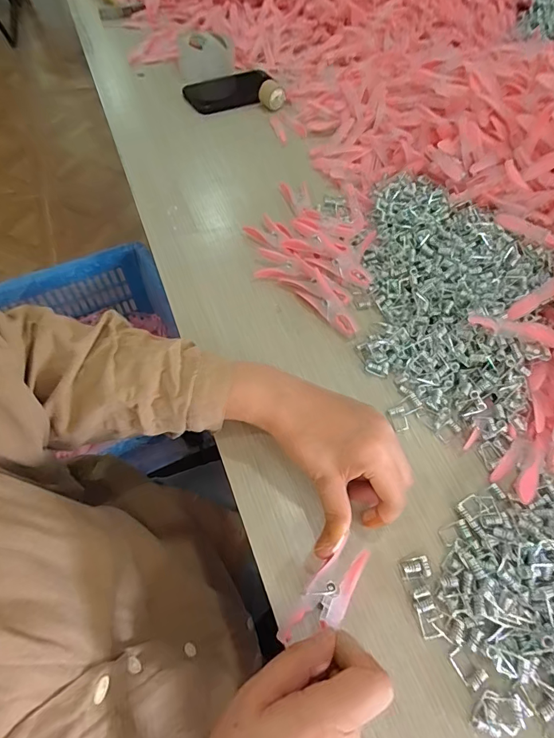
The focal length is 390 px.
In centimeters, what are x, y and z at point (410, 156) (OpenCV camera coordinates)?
(17.1, -27.2, 48.8)

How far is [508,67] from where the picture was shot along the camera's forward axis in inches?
19.29

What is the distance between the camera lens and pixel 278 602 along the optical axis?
27.7cm

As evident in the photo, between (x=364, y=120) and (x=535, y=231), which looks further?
(x=364, y=120)

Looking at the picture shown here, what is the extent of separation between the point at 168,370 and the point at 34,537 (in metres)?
0.13

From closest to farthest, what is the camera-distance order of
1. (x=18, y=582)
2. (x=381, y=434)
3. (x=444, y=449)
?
(x=18, y=582)
(x=381, y=434)
(x=444, y=449)

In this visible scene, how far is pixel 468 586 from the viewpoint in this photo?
0.28 meters

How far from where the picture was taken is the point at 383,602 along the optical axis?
0.28 m

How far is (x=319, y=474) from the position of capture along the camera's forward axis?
281 mm

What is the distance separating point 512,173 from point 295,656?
49.7 cm

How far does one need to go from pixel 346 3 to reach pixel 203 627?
0.99 metres

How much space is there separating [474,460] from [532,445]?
5.4 centimetres

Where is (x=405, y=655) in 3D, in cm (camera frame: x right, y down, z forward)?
(8.7, 19.2, 26.7)

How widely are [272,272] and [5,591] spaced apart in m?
0.34

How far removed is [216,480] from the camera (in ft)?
1.66

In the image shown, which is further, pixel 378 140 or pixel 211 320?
pixel 378 140

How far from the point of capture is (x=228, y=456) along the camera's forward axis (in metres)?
0.33

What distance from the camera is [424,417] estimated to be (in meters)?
0.36

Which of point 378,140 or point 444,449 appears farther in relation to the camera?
point 378,140

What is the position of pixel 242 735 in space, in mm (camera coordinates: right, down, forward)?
(-16, 177, 197)

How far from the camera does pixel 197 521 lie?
45.4 centimetres

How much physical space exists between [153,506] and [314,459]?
249 mm

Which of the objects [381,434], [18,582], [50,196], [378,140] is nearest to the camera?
[18,582]
